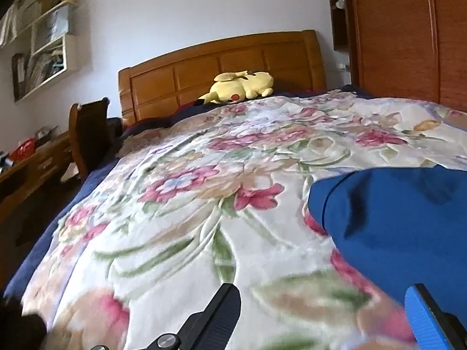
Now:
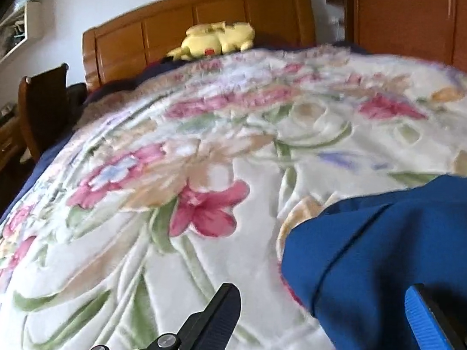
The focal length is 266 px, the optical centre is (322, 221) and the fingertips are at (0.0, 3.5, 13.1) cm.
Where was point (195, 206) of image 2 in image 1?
[249, 197]
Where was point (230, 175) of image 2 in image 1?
[270, 181]
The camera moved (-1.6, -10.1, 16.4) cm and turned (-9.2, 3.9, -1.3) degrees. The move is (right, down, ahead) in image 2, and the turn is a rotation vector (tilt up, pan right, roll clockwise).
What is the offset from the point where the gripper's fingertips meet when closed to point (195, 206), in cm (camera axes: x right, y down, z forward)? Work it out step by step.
In image 1: (249, 197)
Lens distortion: large, but it has little effect on this depth
Corrected for the turn = (249, 197) rotated by (9.2, -3.9, 1.3) degrees = (228, 150)
Disparity in y = 150 - 206 = -56 px
Pixels from centre = 150 - 221 = -71 px
Depth = (focal length · move down - pixels from centre · move ahead) / disparity = (266 · (-10.1) - (-71) · 16.4) / (-56) = (-2686.6 - (-1164.4)) / (-56) = -1522.2 / (-56) = 27.2 cm
Right of the camera ≈ -14.0 cm
Down from the camera ≈ -1.7 cm
Offset = (right, down, depth) - fingertips = (-14.0, -1.7, 27.2) - (0.0, 3.5, 13.1) = (-14.0, -5.2, 14.1) cm
Would the fingertips close on that exact spot? no
